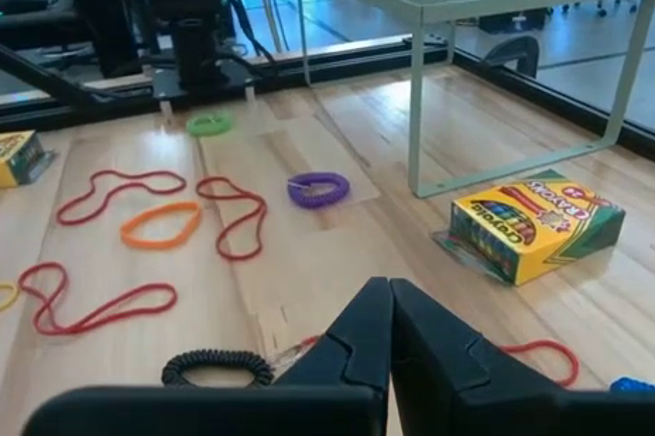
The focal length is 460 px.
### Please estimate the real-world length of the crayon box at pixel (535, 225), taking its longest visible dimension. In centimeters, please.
Around 12 centimeters long.

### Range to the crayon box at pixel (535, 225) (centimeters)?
Maybe 31 centimeters.

